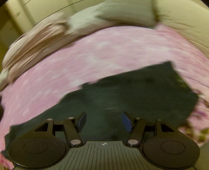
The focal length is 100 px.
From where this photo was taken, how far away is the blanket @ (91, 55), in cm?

47.0 cm

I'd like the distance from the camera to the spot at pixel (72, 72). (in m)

0.446 m

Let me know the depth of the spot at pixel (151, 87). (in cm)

25.3 cm

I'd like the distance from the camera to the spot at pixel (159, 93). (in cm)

23.3 cm

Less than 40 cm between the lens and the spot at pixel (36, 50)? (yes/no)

No

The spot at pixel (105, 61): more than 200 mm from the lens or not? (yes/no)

Yes

